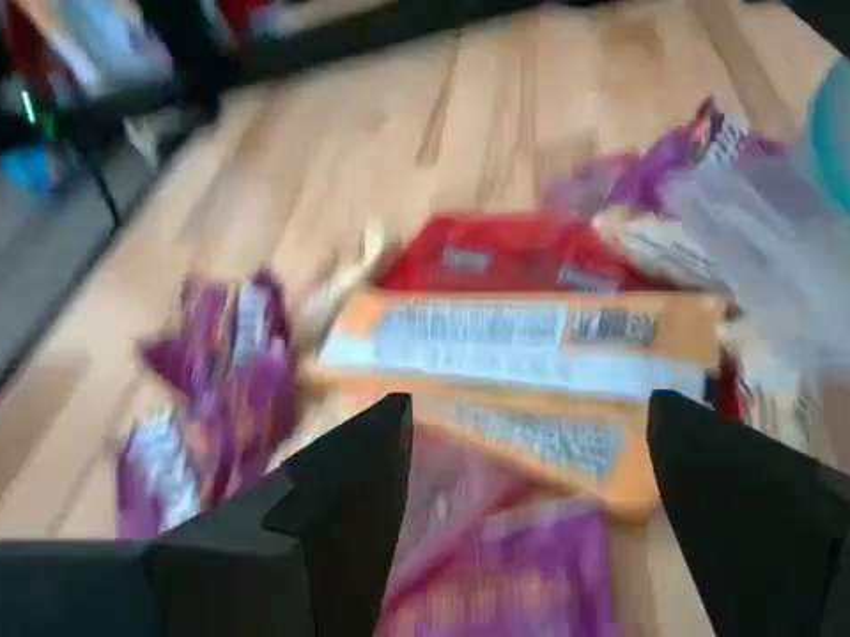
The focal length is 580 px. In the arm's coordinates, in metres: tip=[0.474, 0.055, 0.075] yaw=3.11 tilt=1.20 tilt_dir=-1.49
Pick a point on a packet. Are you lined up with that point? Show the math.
Packet: pixel (521, 584)
Where the gripper would land if it went straight down: (587, 568)
Error right in the picture ≈ -0.018 m
Error up in the picture ≈ -0.003 m
Picture right, in the arm's axes = (cos(yaw), sin(yaw)) = (cos(3.11), sin(3.11)) = (-1.000, 0.032)
Picture up, in the arm's axes = (-sin(yaw), cos(yaw)) = (-0.032, -1.000)
Move = error right * picture right + error up * picture up = -0.018 * (-1.000, 0.032) + (-0.003) * (-0.032, -1.000) = (0.018, 0.002) m
New position = tip + move = (0.474, 0.055) + (0.018, 0.002) = (0.492, 0.057) m
Distance to move = sqrt(0.018^2 + 0.002^2) = 0.018 m
Lined up (within 0.02 m)? 0.018 < 0.02, so yes
